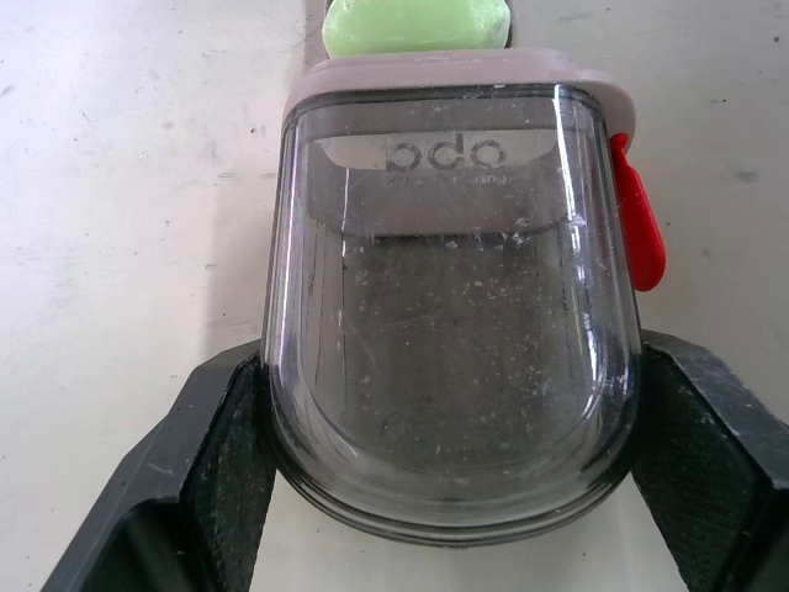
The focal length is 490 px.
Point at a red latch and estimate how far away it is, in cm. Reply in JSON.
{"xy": [640, 231], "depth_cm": 9.8}
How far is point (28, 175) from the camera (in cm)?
14.1
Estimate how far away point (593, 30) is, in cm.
14.9
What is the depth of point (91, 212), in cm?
13.4
